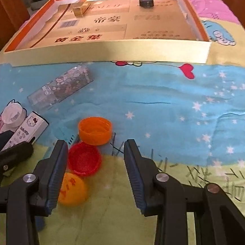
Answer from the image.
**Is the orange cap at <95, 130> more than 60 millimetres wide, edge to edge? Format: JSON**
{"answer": false}

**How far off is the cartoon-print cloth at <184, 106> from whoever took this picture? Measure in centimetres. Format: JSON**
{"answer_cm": 16.1}

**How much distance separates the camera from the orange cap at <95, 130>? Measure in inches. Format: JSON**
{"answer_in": 6.1}

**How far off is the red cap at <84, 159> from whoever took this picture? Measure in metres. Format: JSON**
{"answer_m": 0.147}

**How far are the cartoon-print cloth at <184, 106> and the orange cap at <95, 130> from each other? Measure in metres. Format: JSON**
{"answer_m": 0.093}

